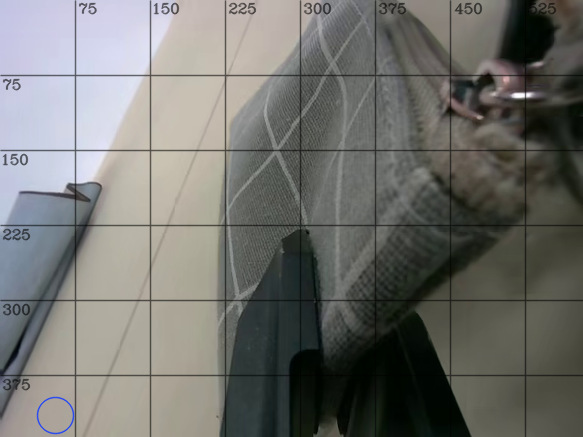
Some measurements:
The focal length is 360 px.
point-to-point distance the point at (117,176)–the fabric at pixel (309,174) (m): 0.386
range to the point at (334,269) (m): 0.064
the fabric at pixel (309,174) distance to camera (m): 0.111
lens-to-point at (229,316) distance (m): 0.115
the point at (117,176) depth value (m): 0.430
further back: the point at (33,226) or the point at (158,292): point at (33,226)
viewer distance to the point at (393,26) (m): 0.087
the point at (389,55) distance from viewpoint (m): 0.076
